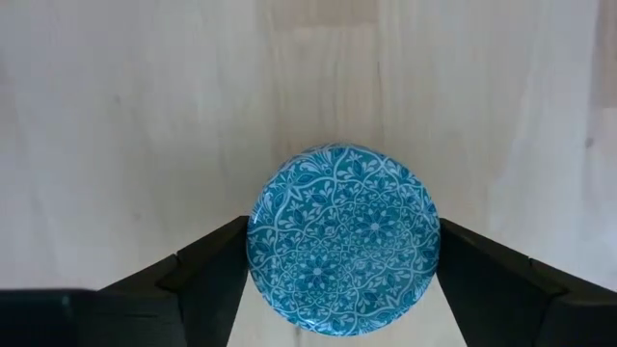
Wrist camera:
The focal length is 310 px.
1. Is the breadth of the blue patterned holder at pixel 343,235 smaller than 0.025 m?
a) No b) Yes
a
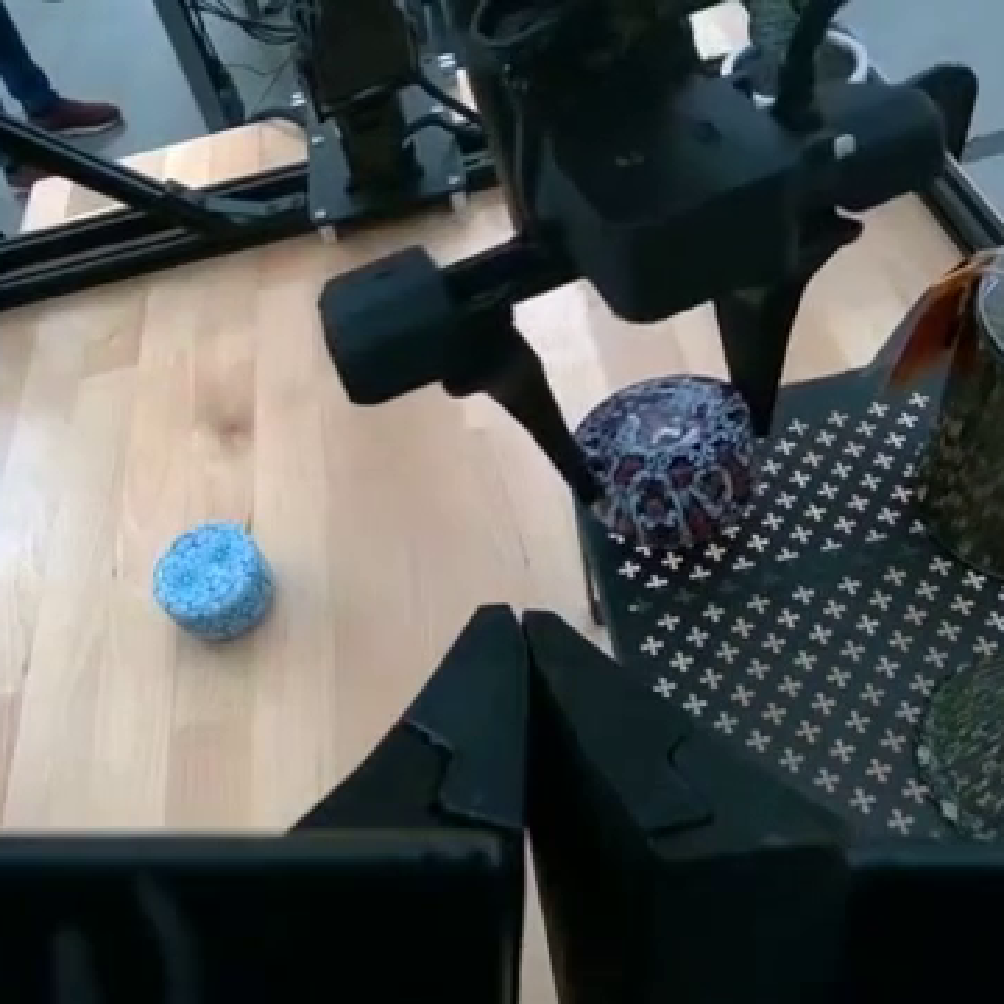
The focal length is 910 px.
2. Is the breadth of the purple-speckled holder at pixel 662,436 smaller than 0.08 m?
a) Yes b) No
a
